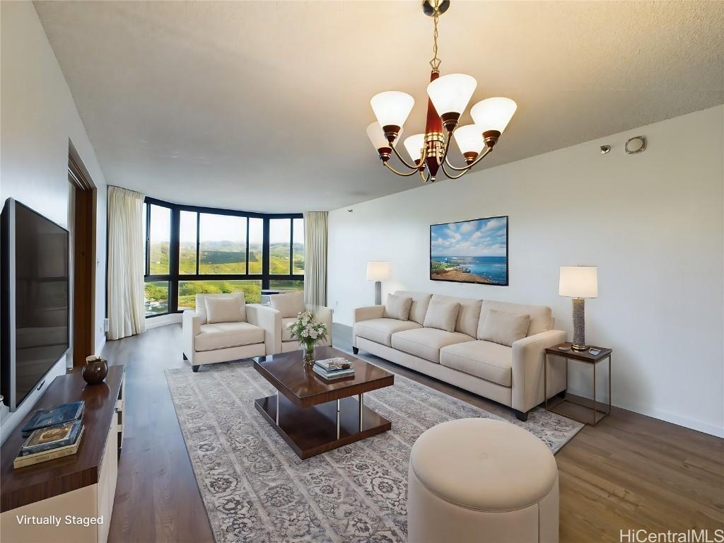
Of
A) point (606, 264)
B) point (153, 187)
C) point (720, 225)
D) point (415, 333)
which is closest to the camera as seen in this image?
point (720, 225)

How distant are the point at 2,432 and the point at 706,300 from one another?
4.33 meters

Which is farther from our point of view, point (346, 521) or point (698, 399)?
point (698, 399)

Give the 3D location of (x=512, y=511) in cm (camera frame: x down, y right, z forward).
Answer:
(90, 56, 128)

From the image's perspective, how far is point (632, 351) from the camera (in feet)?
10.1

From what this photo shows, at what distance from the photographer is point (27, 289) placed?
1.47 metres

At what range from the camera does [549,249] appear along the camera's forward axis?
12.0ft

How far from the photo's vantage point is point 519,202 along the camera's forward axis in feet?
12.8

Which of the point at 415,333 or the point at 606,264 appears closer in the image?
the point at 606,264

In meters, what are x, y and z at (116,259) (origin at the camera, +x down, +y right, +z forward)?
(-0.19, -3.90, 5.41)

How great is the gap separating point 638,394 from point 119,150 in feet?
18.6

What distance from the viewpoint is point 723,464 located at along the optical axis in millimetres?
2236

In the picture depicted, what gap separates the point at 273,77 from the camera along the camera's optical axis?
2230 mm

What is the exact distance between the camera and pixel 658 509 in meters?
1.83

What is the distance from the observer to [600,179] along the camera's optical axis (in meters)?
3.24

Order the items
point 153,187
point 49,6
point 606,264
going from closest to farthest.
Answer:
point 49,6 → point 606,264 → point 153,187

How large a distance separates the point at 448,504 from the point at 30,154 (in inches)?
98.0

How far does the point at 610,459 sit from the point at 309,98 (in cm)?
328

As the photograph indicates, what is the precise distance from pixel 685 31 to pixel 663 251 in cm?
176

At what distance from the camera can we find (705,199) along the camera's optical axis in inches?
104

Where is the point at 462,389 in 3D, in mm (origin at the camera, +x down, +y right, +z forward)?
(1215, 1027, 3504)

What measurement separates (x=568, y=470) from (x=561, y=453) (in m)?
0.21

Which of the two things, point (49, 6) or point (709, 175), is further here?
point (709, 175)
